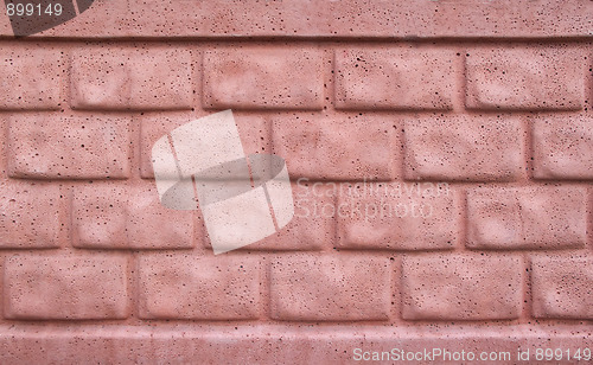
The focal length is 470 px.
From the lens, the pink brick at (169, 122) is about 0.80m away.
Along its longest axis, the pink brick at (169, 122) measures 0.22m.
